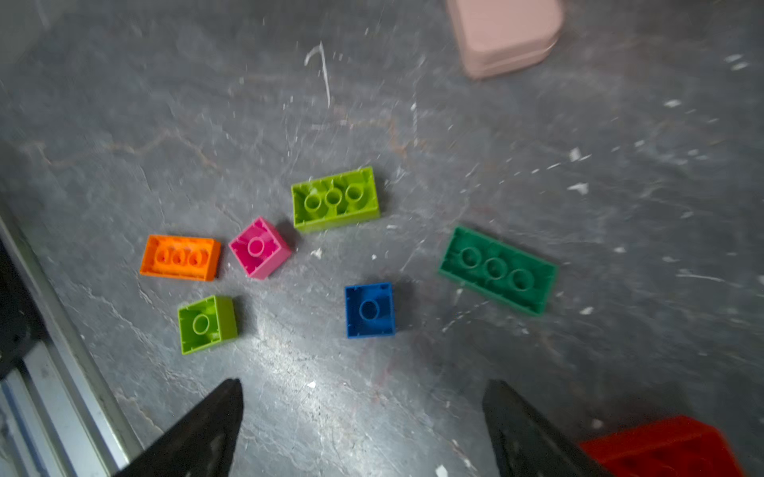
| fingertips → the blue brick at (369, 309) | 9.5 cm |
